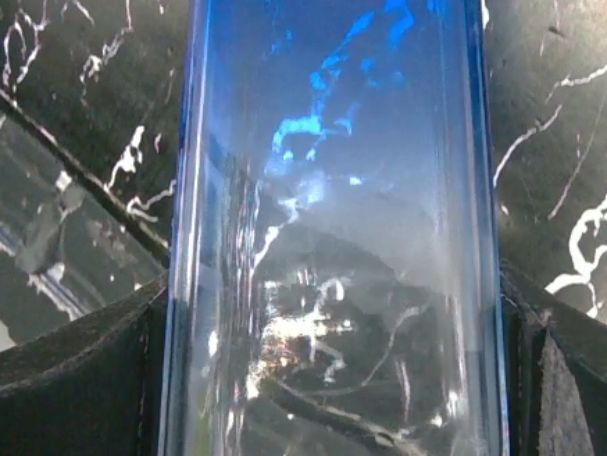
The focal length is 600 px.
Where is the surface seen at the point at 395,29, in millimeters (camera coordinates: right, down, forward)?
(18, -39, 114)

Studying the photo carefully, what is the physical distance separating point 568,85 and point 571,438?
0.19 meters

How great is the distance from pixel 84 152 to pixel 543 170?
0.800ft

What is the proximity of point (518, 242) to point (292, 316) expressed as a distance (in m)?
0.18

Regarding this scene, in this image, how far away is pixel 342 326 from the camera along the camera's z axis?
4.16 inches

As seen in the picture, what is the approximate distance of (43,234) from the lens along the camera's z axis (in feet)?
1.23

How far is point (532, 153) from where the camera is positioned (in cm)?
24.4

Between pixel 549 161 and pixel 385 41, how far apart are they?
0.15m

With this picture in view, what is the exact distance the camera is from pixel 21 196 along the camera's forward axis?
1.233ft

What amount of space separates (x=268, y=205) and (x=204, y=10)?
0.137 ft

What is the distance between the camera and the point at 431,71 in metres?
0.11

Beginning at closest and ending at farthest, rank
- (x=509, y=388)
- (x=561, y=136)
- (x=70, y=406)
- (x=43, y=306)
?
(x=70, y=406), (x=509, y=388), (x=561, y=136), (x=43, y=306)

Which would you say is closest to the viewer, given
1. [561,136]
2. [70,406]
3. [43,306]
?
[70,406]

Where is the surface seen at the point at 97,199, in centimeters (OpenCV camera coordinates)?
(-11.3, -1.7, 35.1)

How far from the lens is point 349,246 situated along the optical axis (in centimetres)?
10.8

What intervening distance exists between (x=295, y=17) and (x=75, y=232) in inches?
11.09

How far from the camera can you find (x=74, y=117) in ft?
1.12

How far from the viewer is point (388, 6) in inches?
4.54

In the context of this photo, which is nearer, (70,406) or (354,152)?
(70,406)

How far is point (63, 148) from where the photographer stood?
0.35 metres

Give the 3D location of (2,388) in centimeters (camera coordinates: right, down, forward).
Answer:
(-3.3, 1.8, 7.2)

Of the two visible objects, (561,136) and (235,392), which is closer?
(235,392)

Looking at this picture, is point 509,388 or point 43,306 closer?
point 509,388
